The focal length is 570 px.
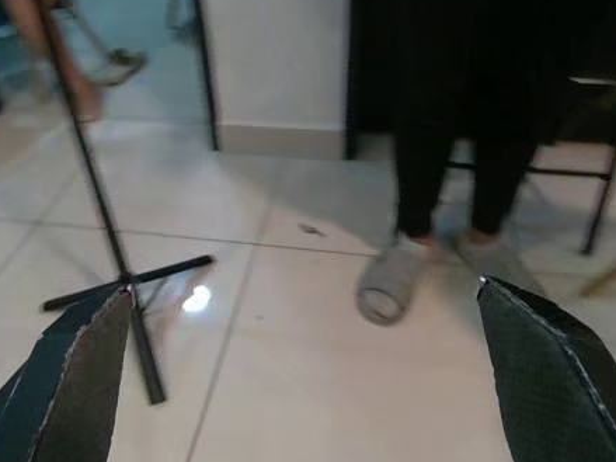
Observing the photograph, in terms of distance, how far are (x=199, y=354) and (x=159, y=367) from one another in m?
0.083

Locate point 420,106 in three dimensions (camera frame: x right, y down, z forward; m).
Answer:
(0.176, -0.198, 0.938)

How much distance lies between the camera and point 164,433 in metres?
0.958

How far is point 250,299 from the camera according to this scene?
3.802 feet

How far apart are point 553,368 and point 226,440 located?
939 mm

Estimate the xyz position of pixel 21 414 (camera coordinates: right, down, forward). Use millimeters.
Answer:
(-35, 23, 69)

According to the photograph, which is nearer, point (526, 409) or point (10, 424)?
point (10, 424)

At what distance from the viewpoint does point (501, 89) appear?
0.942m

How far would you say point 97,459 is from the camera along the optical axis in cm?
8.5

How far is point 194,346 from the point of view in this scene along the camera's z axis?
1081 mm

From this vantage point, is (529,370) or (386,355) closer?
(529,370)

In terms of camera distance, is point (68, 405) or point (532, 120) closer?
point (68, 405)

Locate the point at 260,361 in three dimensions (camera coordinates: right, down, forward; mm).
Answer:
(-88, 237, 1056)

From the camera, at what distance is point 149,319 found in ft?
3.708

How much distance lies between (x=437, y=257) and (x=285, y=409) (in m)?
0.467

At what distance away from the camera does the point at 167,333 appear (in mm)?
1104

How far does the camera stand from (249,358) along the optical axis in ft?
3.483

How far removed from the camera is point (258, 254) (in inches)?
49.23

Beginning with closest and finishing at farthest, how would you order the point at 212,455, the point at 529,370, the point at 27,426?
the point at 27,426
the point at 529,370
the point at 212,455

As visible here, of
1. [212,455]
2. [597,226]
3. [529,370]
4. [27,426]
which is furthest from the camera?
[597,226]

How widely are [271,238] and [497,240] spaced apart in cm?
46.3

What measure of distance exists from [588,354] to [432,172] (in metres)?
0.968

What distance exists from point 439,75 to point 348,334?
48.7cm
